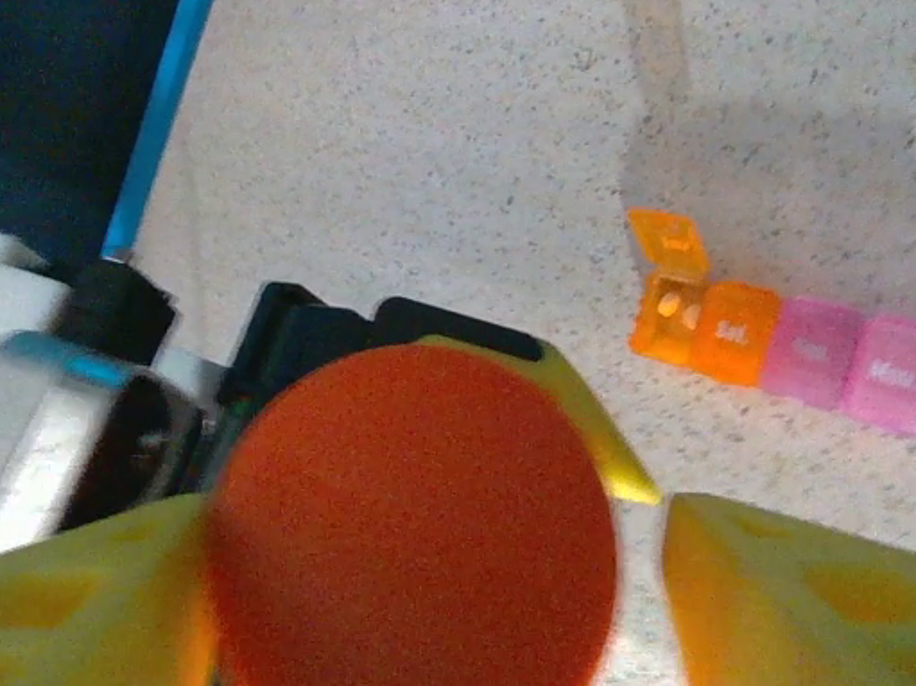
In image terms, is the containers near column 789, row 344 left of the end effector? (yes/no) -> no
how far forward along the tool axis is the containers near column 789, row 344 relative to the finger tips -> Measured along the approach axis, the fingertips are short of the containers near column 789, row 344 by 15.8 cm.
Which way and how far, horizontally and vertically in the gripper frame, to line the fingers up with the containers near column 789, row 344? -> To center the containers near column 789, row 344 on the tool axis, the gripper moves 13.3 cm right and 7.0 cm down.
